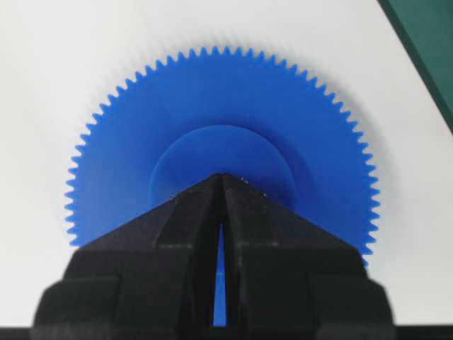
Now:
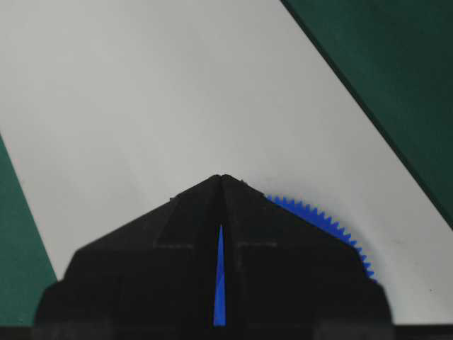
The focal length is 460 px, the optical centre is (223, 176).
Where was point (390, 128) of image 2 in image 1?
out of view
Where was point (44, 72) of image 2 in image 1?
out of view
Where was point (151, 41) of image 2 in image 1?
out of view
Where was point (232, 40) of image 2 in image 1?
out of view
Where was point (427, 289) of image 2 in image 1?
out of view
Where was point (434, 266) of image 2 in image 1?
out of view
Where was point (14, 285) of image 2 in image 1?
out of view
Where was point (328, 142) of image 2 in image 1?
[386, 159]
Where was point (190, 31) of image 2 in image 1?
out of view
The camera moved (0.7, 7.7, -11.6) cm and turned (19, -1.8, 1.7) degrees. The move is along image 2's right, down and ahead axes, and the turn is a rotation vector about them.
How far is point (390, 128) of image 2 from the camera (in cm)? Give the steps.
In image 1: out of view, so can't triangulate
Depth by eye ≈ 31.6 cm
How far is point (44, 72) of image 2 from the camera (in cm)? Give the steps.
In image 1: out of view, so can't triangulate
Depth by eye ≈ 34.5 cm
